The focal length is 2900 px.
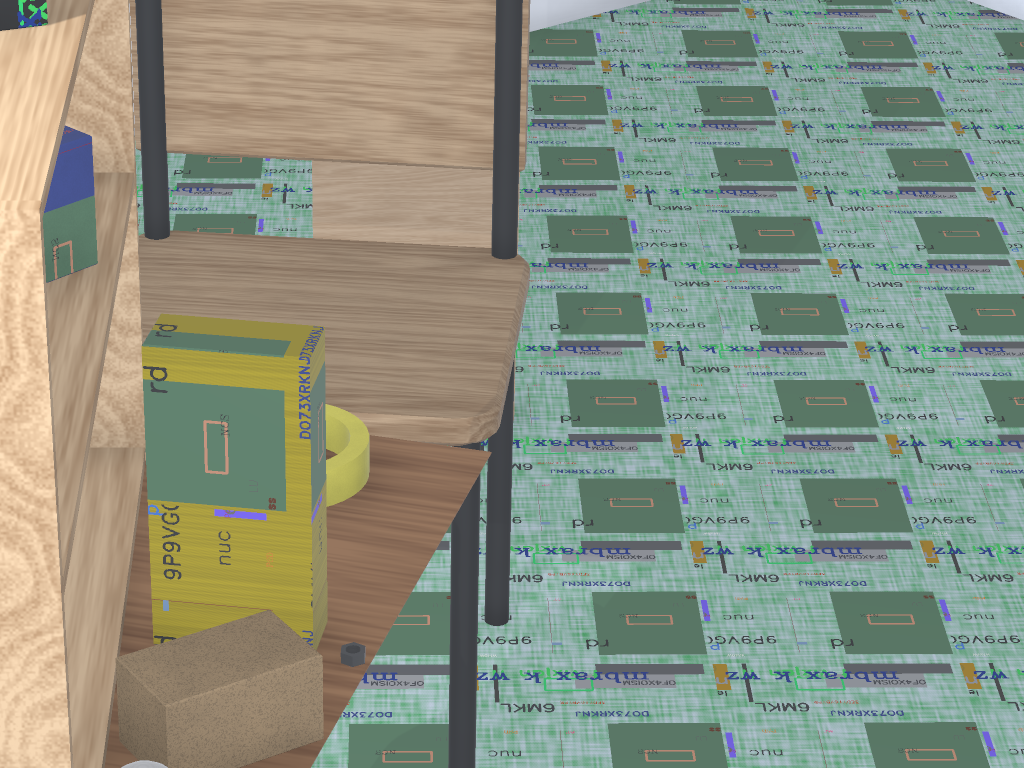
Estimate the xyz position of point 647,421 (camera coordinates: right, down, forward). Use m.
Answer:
(0.177, 0.049, 3.800)

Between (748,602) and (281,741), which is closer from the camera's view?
(281,741)

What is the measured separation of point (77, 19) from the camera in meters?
1.373

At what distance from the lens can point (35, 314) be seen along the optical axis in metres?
1.188

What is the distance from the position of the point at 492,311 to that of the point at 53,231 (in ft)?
4.920

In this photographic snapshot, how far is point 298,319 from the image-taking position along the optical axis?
9.779ft

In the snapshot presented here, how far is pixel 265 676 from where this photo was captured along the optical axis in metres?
1.450

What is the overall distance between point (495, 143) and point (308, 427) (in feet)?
5.267

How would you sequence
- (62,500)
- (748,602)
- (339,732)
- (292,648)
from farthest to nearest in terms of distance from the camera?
(748,602) → (339,732) → (292,648) → (62,500)

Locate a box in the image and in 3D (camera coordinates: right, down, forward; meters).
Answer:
[221,695], at (-0.144, 0.154, 1.438)

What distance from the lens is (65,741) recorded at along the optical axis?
1281mm

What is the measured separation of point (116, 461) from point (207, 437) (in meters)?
0.243

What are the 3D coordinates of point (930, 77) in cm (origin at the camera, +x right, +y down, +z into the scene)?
(71.7, -52.5, 497.9)

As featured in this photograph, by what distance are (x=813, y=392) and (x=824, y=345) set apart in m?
0.149

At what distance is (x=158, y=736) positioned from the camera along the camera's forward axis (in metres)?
1.437

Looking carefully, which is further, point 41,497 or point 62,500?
point 62,500

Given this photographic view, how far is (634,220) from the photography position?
439.7 cm

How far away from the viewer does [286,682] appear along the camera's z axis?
4.788ft
